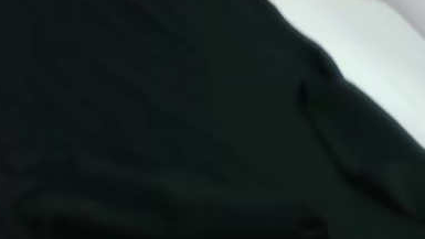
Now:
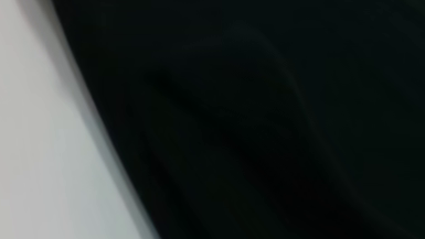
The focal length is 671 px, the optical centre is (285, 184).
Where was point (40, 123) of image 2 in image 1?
out of view
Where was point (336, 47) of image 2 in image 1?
out of view
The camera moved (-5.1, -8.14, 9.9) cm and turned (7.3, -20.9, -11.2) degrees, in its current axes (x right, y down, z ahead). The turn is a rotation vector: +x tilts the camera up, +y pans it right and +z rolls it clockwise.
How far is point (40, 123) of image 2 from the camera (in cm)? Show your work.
Match in image 1: out of view, so can't triangulate
Depth ≈ 24.8 cm
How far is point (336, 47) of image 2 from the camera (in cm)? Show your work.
Match in image 1: out of view, so can't triangulate
Depth ≈ 41.6 cm
